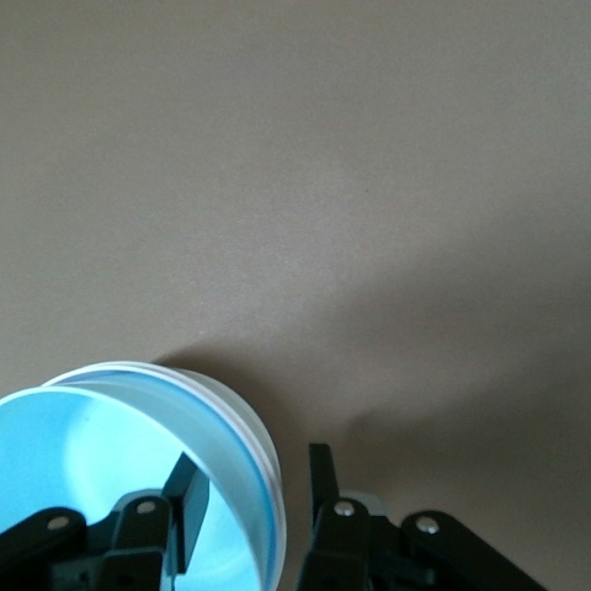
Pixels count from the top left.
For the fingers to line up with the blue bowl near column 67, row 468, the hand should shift 84 mm left.
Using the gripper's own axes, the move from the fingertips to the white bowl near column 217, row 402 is 17 mm left, 19 mm up and 17 mm forward.
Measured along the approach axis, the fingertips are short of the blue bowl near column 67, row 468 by 35 mm.
